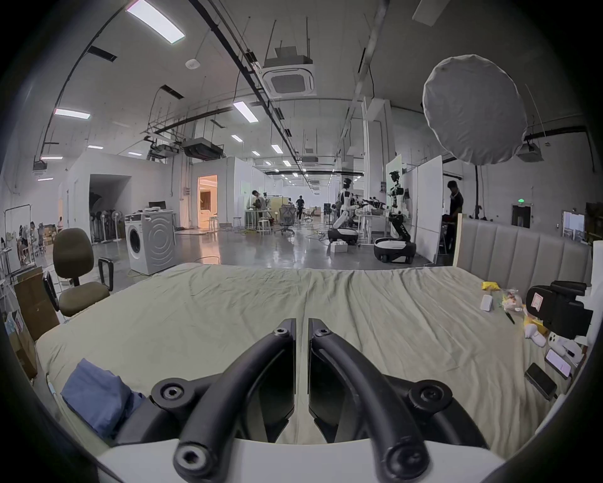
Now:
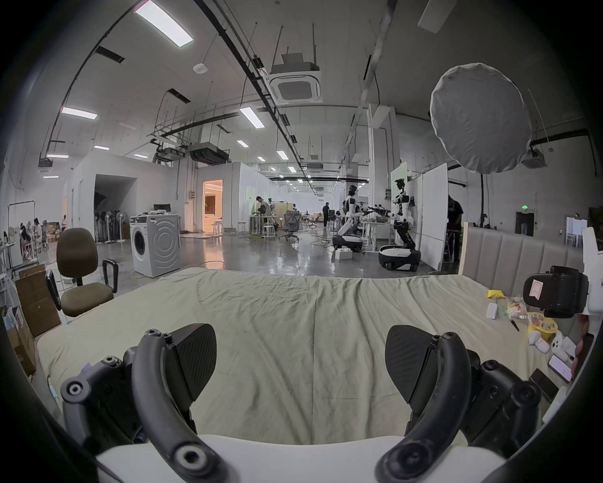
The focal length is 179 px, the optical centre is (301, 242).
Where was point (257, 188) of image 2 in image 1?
[252, 182]
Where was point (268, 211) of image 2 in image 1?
[263, 206]
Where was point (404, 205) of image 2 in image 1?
[399, 197]
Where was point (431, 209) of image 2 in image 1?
[426, 202]
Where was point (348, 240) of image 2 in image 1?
[343, 233]
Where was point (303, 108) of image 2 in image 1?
[298, 101]
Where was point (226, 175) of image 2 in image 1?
[221, 170]
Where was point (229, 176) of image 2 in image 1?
[223, 171]
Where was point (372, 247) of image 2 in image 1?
[367, 240]
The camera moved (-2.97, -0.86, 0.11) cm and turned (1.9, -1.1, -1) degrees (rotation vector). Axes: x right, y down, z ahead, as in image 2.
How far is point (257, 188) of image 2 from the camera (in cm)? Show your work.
Same point in image 1: (252, 182)
Lens distortion: small
Corrected for the turn = (252, 182) rotated by (-1.9, 1.1, 1) degrees = (257, 188)
Disparity in x = 257 - 257 = 0 px, too small to triangulate
Depth by eye: about 756.2 cm
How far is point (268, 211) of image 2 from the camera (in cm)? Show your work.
Same point in image 1: (263, 206)
Lens distortion: small
Corrected for the turn = (263, 206) rotated by (-1.9, 1.1, 1) degrees = (267, 212)
Disparity in x = 267 - 268 = -1 px, too small to triangulate
Depth by eye: about 620.4 cm
